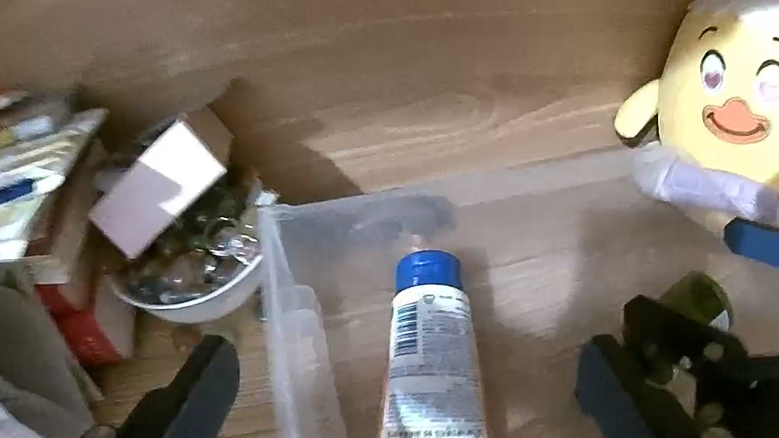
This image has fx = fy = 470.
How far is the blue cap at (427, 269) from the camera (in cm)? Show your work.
Physical size ≈ 3.3 cm
Opposite edges: (395, 271), (460, 269)
Size in the image = √((460 - 395)² + (271 - 269)²) = 65 px
Depth = focal length × physical size / size in the image = 470 × 3.3 / 65 = 23.9 cm
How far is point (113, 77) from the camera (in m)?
0.23
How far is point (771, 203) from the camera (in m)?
0.22
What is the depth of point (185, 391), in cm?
8.4
